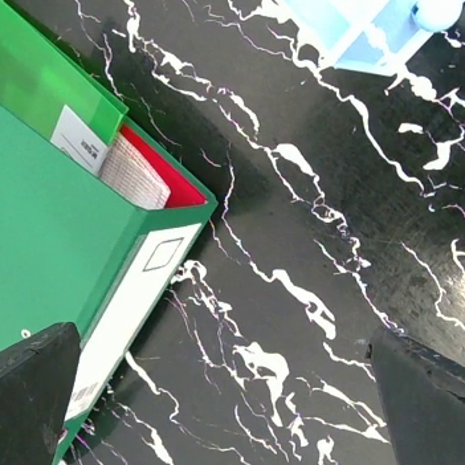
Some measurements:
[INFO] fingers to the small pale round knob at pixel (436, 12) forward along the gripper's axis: 12.5 cm
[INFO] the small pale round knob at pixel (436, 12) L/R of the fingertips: Right
